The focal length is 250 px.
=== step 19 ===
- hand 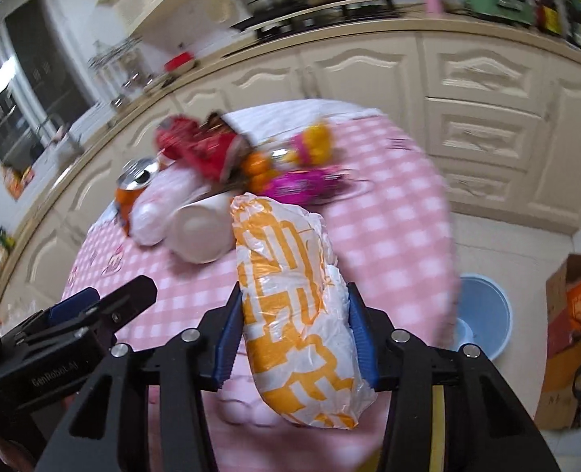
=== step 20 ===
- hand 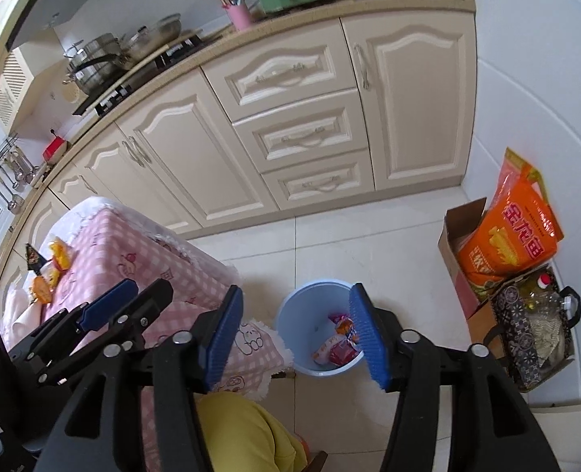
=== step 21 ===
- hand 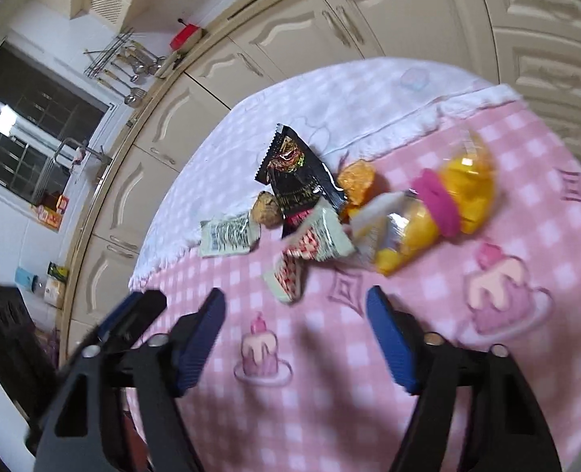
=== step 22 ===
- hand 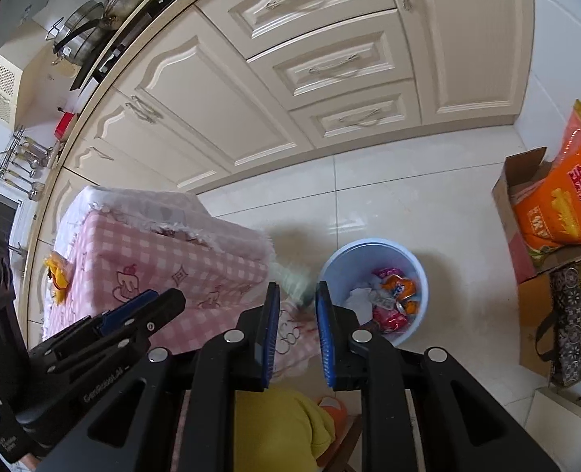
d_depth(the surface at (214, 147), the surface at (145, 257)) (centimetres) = 63.9
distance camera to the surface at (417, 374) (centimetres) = 6.4
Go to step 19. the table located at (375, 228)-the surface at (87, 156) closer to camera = table located at (375, 228)
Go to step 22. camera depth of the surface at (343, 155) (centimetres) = 92.7
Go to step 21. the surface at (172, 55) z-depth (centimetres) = 113.0
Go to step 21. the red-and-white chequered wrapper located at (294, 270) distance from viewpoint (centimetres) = 15.5
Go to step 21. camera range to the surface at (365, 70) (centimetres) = 19.7
